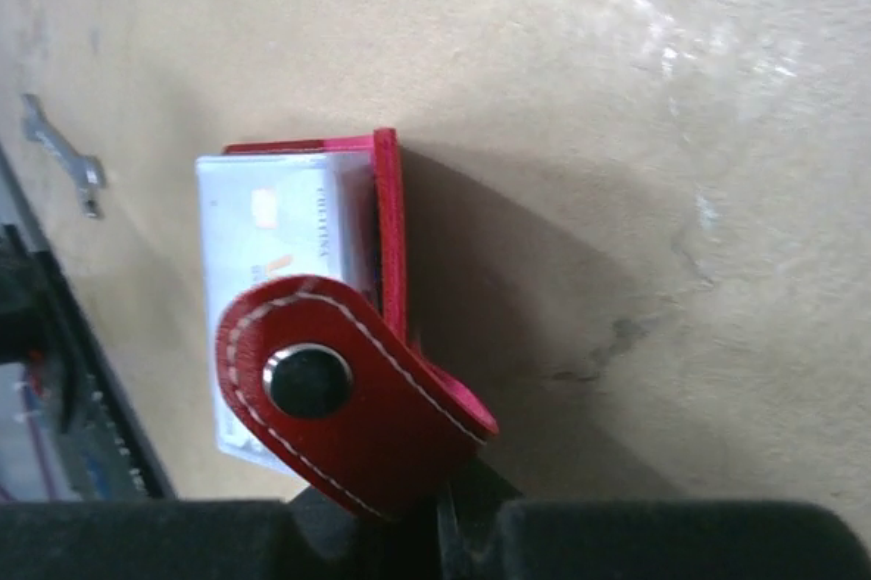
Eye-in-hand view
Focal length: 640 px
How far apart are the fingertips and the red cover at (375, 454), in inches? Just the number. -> 2.7
